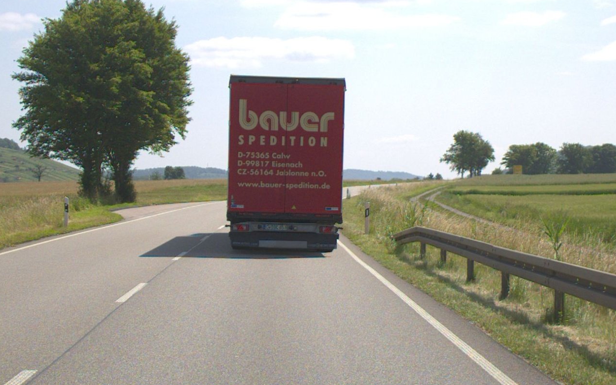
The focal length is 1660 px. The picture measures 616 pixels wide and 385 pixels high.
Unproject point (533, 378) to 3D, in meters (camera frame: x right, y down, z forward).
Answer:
(1.82, 1.49, 13.39)

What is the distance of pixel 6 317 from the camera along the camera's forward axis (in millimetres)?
18762

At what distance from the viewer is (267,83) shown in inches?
1409

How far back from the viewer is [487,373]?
13.7 metres

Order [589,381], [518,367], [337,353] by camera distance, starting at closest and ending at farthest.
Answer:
[589,381], [518,367], [337,353]

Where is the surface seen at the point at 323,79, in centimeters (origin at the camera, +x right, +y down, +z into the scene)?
(34, -244, 3589)

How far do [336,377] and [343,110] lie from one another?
2282 cm

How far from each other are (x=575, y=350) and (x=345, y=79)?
837 inches

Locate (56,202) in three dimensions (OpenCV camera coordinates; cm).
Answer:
(-927, 36, 6106)

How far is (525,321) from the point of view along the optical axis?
18231mm

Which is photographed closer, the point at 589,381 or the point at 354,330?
the point at 589,381

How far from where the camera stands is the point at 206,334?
55.1ft

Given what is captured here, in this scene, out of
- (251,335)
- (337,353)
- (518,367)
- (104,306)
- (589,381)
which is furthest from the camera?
(104,306)

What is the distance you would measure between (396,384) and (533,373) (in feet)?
4.82

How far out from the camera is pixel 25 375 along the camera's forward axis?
13.2 meters

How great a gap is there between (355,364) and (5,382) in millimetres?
3099

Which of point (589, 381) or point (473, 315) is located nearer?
point (589, 381)

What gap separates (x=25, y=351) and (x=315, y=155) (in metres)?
21.2

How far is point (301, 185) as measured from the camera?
117 feet

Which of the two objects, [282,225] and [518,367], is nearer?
[518,367]

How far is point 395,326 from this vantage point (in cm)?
1817

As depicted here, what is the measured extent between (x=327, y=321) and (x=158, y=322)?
6.36ft

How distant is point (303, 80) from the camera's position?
38.0 metres
